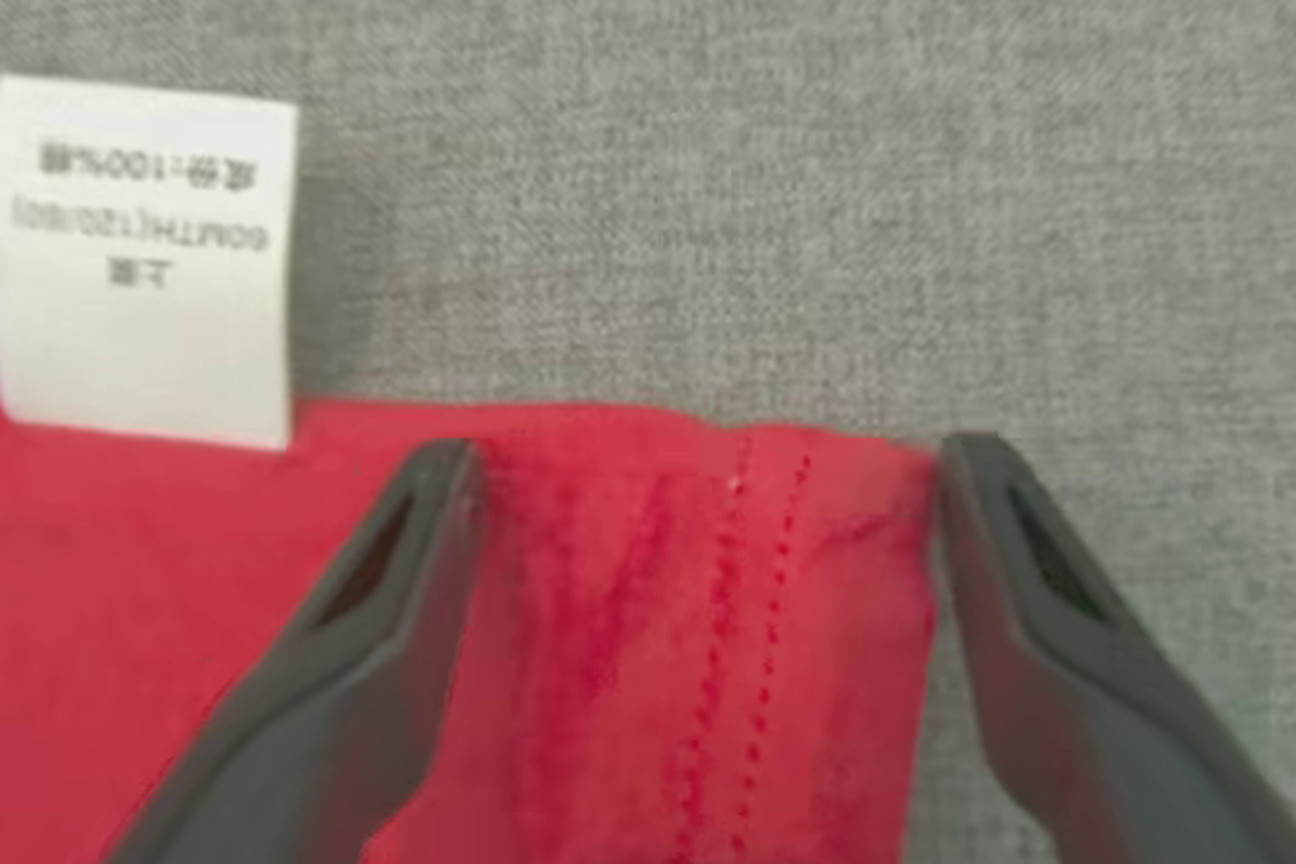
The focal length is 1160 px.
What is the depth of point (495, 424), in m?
0.111
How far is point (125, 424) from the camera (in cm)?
10.9
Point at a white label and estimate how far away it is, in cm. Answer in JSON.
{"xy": [146, 174], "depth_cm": 9.7}
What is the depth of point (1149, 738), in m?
0.073
